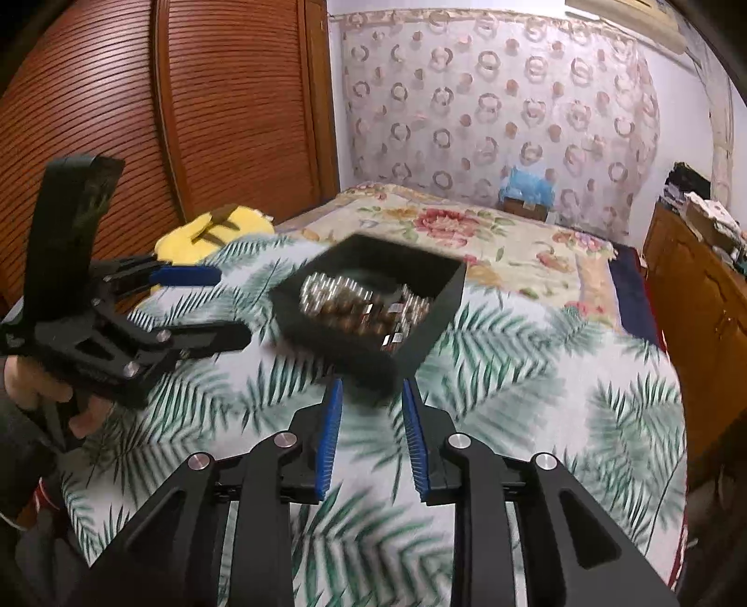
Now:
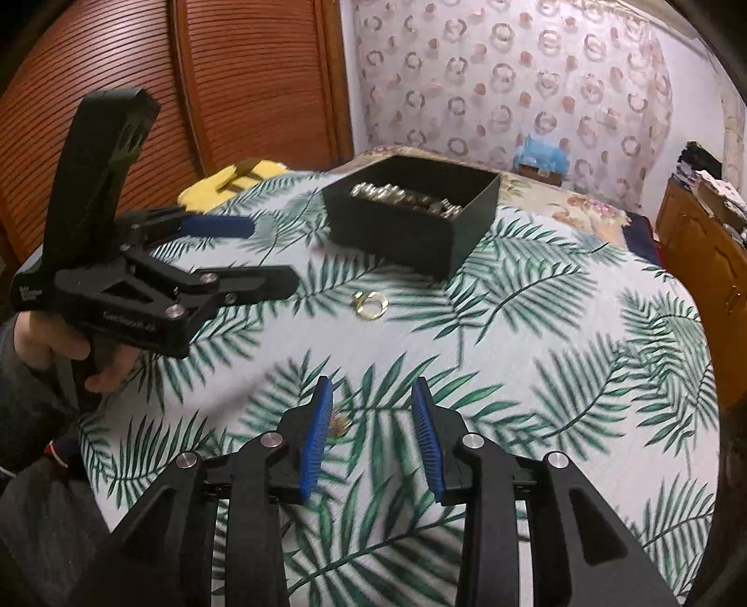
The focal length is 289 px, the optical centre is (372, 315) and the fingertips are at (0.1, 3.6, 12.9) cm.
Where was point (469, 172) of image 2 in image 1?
[433, 257]
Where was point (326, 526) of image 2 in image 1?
out of view
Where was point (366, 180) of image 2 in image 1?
[319, 270]
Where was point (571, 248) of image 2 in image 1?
[541, 340]
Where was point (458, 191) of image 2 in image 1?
[422, 274]
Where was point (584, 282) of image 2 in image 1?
[550, 385]
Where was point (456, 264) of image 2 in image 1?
[405, 380]
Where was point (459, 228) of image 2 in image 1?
[404, 356]
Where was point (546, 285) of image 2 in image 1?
[504, 396]
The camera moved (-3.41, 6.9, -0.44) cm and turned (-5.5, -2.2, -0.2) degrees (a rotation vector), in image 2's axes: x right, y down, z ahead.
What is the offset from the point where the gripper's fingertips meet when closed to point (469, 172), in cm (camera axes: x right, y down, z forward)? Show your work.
Match in image 1: (433, 257)
Lens distortion: too large to triangulate
Depth by eye ≈ 26.0 cm
Right of the camera ≈ 10.1 cm
Down from the camera ≈ -14.8 cm
Offset = (right, down, depth) − fingertips = (10.1, -14.8, 26.0) − (0.1, 3.6, 12.9) = (10.0, -18.4, 13.1) cm
Would the fingertips close on that exact spot? no
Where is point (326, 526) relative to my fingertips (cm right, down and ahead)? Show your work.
Match in image 1: out of view, so can't triangulate
Depth by eye ≈ 11.0 cm
Right of the camera ≈ -2.2 cm
Down from the camera ≈ 10.2 cm
Offset = (right, down, depth) − fingertips = (-2.2, 10.2, 11.0) − (0.1, 3.6, 12.9) = (-2.3, 6.6, -1.9) cm
Would the fingertips close on that exact spot? no
